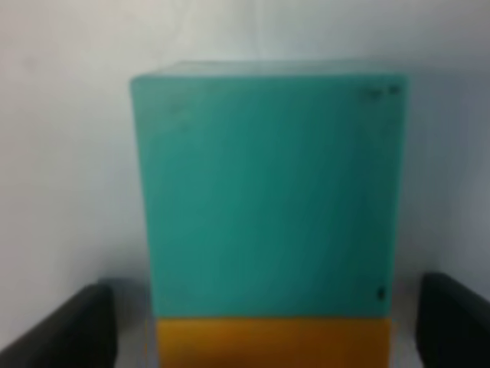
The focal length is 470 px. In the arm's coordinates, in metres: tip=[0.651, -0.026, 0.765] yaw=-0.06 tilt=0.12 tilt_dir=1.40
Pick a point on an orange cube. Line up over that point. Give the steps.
Orange cube: at (271, 343)
Where the gripper would land: (256, 300)
Error right in the image: about 0.001 m
Error up in the image: about 0.006 m (measured parallel to the ground, though from here the point appears below the landing spot)
Image right, in the arm's axes = (cos(yaw), sin(yaw)) = (cos(-0.06), sin(-0.06)) = (0.998, -0.060)
Image up, in the arm's axes = (-sin(yaw), cos(yaw)) = (0.060, 0.998)
Move = error right * image right + error up * image up = 0.001 * (0.998, -0.060) + 0.006 * (0.060, 0.998) = (0.001, 0.006) m
Goal = tip + move = (0.651, -0.026) + (0.001, 0.006) = (0.652, -0.020) m
Length of the move = sqrt(0.001^2 + 0.006^2) = 0.006 m
Lined up to begin with (within 0.02 m)? 0.006 < 0.02, so yes
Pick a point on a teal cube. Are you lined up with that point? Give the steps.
Teal cube: at (268, 192)
Where the gripper would land: (256, 300)
Error right in the image: about 0.000 m
Error up in the image: about 0.037 m
Image right, in the arm's axes = (cos(yaw), sin(yaw)) = (cos(-0.06), sin(-0.06)) = (0.998, -0.060)
Image up, in the arm's axes = (-sin(yaw), cos(yaw)) = (0.060, 0.998)
Move = error right * image right + error up * image up = 0.000 * (0.998, -0.060) + 0.037 * (0.060, 0.998) = (0.002, 0.037) m
Goal = tip + move = (0.651, -0.026) + (0.002, 0.037) = (0.653, 0.011) m
Length of the move = sqrt(0.002^2 + 0.037^2) = 0.037 m
Lined up (within 0.02 m)? 0.037 >= 0.02, so no
